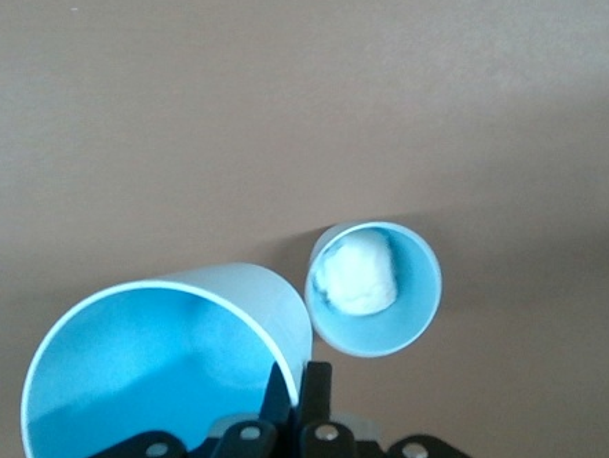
Q1. Point to the held cup, then give the depth in centimetres. Not visible? Then just say "NOT_FOUND".
A1. (153, 373), 19 centimeters

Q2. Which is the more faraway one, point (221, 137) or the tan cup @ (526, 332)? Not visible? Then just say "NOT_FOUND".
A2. NOT_FOUND

